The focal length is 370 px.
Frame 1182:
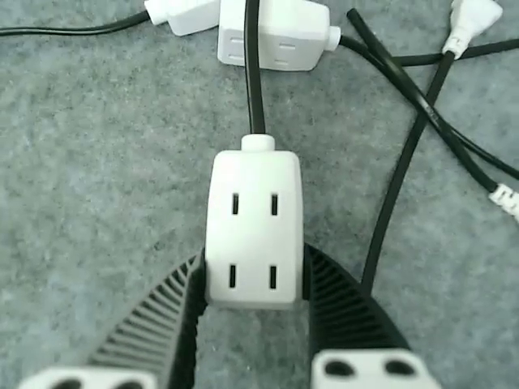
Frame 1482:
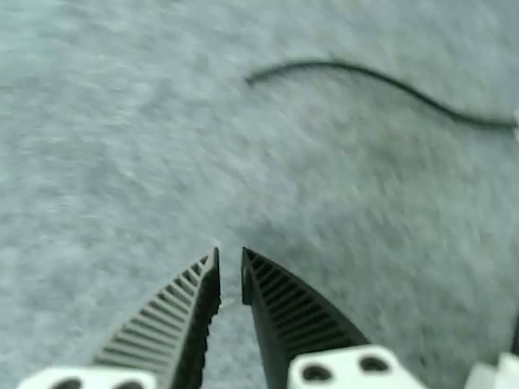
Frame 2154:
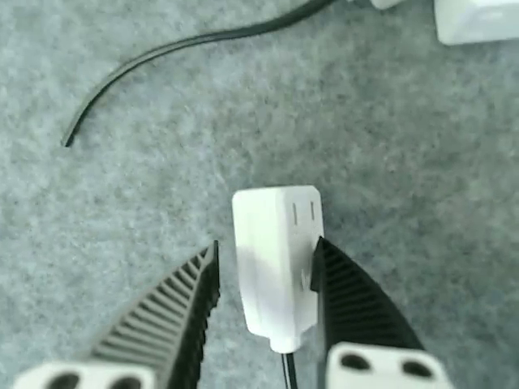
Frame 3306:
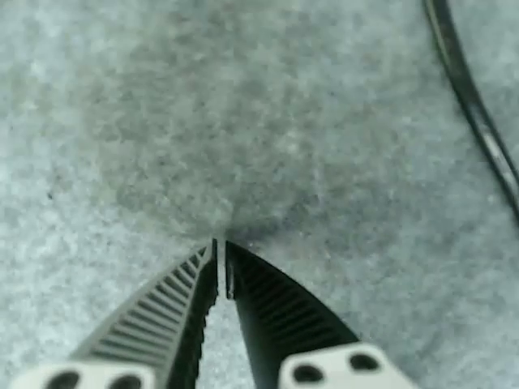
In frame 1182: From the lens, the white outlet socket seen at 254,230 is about 0.11 m away.
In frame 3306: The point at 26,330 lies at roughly 0.14 m from the camera.
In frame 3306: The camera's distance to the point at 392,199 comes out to 0.12 m.
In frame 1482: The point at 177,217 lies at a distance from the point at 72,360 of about 0.07 m.
